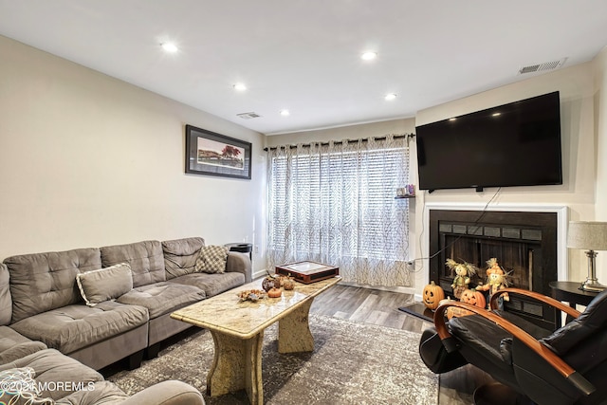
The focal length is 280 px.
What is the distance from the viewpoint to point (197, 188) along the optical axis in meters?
3.90

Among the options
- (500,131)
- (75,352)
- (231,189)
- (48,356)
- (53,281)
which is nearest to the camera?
(48,356)

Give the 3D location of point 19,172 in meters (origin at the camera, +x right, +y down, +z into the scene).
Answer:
(-2.32, -0.25, 2.28)

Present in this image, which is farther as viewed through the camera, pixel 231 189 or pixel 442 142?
pixel 231 189

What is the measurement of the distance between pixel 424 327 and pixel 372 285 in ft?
4.43

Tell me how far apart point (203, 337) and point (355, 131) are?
3584 mm

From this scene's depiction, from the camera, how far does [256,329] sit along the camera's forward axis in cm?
157

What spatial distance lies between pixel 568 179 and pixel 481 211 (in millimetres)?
808

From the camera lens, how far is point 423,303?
369cm

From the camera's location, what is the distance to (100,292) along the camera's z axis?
2.38 metres

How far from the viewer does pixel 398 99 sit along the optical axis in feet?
11.3

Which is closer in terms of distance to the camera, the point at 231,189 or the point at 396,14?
the point at 396,14

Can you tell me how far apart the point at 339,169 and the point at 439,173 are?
157cm

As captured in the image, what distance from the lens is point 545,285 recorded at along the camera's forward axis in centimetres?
277

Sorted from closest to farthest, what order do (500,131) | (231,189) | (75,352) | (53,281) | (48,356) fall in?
(48,356) → (75,352) → (53,281) → (500,131) → (231,189)

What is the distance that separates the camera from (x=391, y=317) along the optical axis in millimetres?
3297

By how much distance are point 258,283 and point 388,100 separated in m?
2.66

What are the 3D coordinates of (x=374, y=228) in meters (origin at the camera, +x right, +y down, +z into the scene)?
(1.09, 0.40, 4.32)

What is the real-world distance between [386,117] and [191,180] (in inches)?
116

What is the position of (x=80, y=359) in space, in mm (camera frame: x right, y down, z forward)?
(-1516, 1068, 1896)

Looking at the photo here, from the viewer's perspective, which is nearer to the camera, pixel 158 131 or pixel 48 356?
pixel 48 356

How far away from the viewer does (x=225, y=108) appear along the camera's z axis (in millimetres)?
3848

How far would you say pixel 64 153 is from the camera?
2547 millimetres
